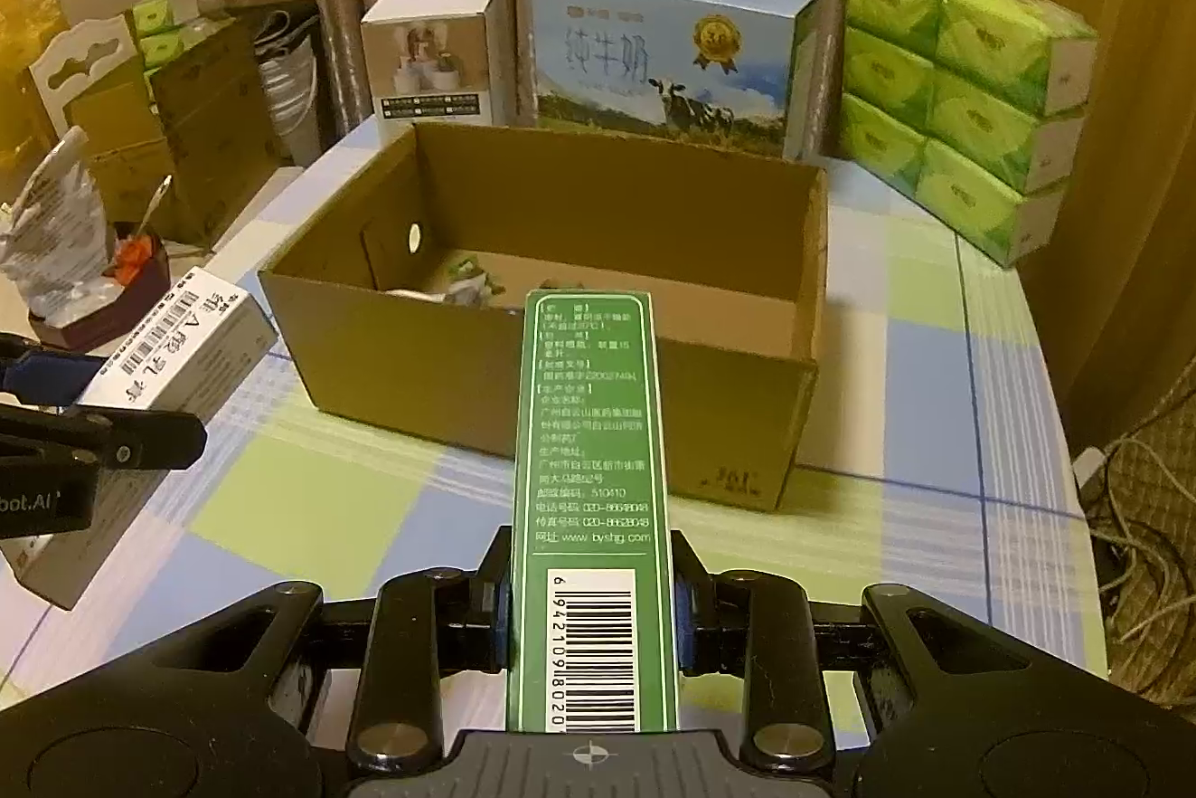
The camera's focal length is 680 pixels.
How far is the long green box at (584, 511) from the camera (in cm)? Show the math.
Physical size ~ 2.7 cm
Edge pixels: (513, 510), (668, 514)
Size in pixels = sqrt((668 - 513)**2 + (514 - 510)**2) = 155 px
Depth = focal length * physical size / size in pixels = 680 * 2.7 / 155 = 11.8 cm
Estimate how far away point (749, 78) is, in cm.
58.1
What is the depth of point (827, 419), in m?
0.466
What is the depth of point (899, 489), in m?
0.419
